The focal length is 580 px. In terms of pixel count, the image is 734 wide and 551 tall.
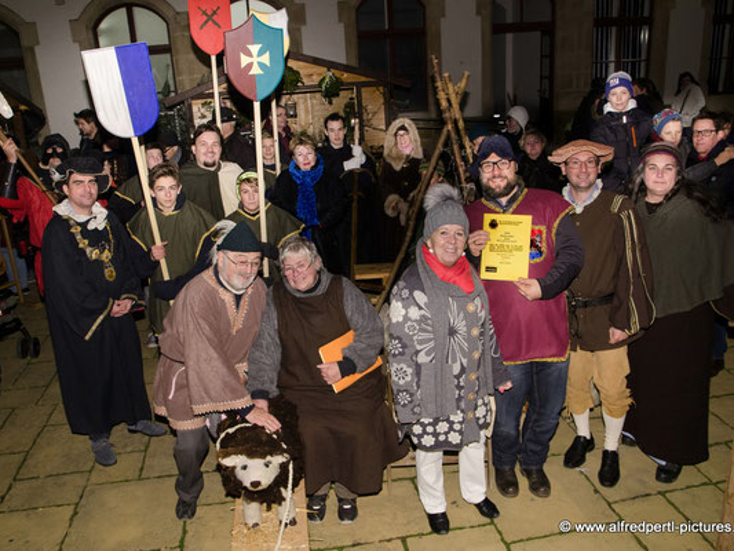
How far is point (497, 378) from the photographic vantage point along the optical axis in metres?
3.55

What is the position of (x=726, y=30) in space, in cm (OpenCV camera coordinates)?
(878, -597, 1405)

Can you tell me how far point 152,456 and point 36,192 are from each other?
348cm

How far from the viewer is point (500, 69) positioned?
63.9ft

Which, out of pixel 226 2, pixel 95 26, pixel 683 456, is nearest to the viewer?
pixel 683 456

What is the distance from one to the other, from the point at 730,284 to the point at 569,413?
1.84 meters

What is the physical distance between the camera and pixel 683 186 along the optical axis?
146 inches

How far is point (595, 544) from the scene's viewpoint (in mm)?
3592

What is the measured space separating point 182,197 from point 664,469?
4.16m

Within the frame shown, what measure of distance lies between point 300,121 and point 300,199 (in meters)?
4.48

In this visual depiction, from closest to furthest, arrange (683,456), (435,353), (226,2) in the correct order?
1. (435,353)
2. (683,456)
3. (226,2)

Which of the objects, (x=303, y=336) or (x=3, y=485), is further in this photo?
(x=3, y=485)

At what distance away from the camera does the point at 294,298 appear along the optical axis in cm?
350

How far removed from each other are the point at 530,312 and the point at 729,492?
1.40 m

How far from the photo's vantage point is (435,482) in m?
3.68

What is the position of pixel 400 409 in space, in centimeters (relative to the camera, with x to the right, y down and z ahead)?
(19, 78, 335)

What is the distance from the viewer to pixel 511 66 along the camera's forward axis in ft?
62.8

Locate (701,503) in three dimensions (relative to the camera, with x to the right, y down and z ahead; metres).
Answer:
(2.24, 1.53, 3.86)

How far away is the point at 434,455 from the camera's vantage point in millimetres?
3581

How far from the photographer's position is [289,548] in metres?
3.35

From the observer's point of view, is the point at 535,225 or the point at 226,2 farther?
the point at 226,2

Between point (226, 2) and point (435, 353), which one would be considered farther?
point (226, 2)

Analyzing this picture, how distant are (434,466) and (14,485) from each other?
3249mm
